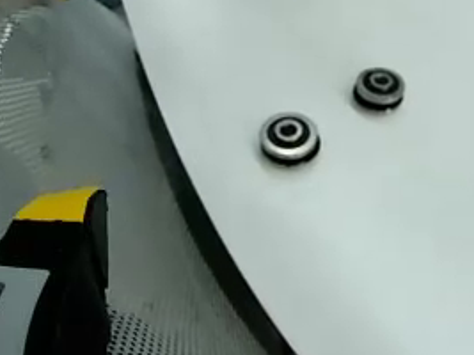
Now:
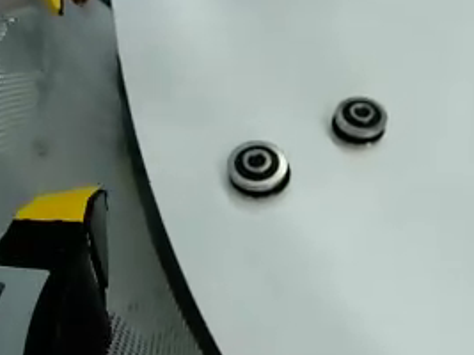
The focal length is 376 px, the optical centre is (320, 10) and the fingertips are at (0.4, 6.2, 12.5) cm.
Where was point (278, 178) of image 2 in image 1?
[309, 147]
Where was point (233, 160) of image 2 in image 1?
[265, 131]
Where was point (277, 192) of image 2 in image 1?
[309, 160]
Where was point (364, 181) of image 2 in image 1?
[387, 149]
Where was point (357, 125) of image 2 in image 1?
[378, 92]
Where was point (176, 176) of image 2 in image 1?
[207, 151]
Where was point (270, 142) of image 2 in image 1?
[299, 113]
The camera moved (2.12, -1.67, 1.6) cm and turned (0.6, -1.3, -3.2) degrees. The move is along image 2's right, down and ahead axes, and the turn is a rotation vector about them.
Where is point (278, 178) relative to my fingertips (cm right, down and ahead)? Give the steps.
Match in image 1: (309, 147)
Lens distortion: too large to triangulate
Estimated depth: about 23.3 cm
Right of the camera: about -2.8 cm
Down from the camera: about 11.2 cm
Offset = (right, down, depth) - fingertips = (-2.8, 11.2, 23.3) - (0.4, 6.2, 12.5) = (-3.2, 5.0, 10.8) cm
Between the fingers? no
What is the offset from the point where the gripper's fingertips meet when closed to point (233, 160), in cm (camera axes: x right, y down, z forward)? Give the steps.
Match in image 1: (265, 131)
Lens distortion: too large to triangulate
Estimated depth: about 24.0 cm
Right of the camera: about -6.0 cm
Down from the camera: about 10.3 cm
Offset = (right, down, depth) - fingertips = (-6.0, 10.3, 24.0) - (0.4, 6.2, 12.5) = (-6.4, 4.1, 11.5) cm
Between the fingers? no
